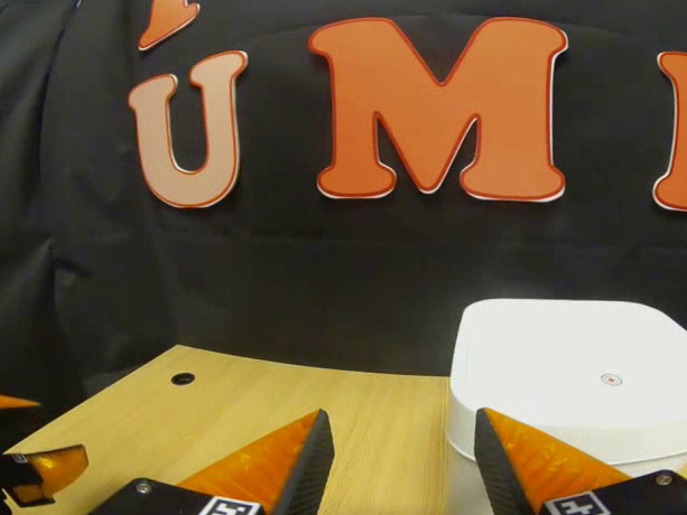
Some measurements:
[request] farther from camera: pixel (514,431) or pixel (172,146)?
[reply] Pixel (172,146)
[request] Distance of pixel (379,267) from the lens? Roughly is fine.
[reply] Around 22 inches
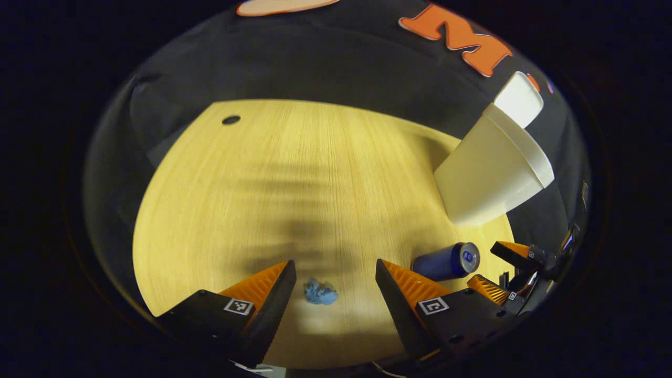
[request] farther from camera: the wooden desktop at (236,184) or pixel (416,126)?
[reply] Pixel (416,126)
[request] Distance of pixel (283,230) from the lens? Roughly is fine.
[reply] Around 10 inches
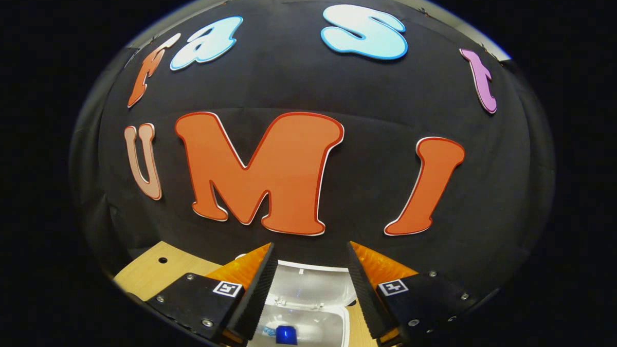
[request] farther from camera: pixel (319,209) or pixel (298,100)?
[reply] Pixel (319,209)
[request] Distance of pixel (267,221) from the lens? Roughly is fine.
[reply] Around 13 inches
